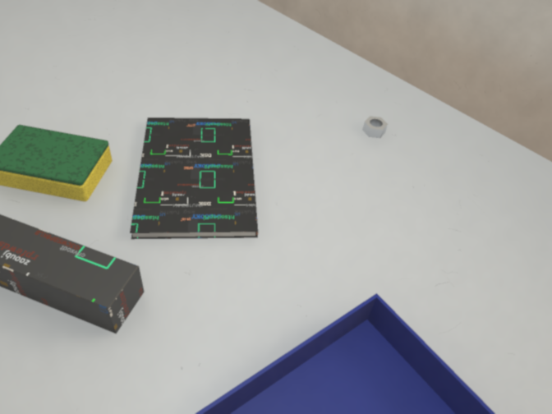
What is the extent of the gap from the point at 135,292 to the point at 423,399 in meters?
0.254

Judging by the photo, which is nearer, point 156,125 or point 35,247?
point 35,247

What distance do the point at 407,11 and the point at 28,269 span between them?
69.3 cm

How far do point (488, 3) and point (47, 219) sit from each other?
0.654 metres

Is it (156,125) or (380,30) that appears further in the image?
(380,30)

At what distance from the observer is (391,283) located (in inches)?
18.59

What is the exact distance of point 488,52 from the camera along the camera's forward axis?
29.36 inches

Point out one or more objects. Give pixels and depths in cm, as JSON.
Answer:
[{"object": "nut", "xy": [374, 126], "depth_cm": 61.6}, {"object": "box", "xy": [41, 266], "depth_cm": 40.4}, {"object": "sponge", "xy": [49, 163], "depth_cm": 50.3}, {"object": "book", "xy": [195, 180], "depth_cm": 53.1}]

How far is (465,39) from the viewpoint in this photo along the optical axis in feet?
2.499

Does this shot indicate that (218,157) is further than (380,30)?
No

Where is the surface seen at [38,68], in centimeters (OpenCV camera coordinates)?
(-32.6, -19.0, 66.8)

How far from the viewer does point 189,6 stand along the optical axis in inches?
32.49

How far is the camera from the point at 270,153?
0.587m

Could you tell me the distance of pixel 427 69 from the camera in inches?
32.83

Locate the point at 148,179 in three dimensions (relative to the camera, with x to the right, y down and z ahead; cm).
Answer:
(-13.7, -3.0, 52.6)

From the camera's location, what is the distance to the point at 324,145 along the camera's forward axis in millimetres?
604

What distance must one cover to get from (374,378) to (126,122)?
412 mm

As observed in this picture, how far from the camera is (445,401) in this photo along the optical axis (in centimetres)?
39.3
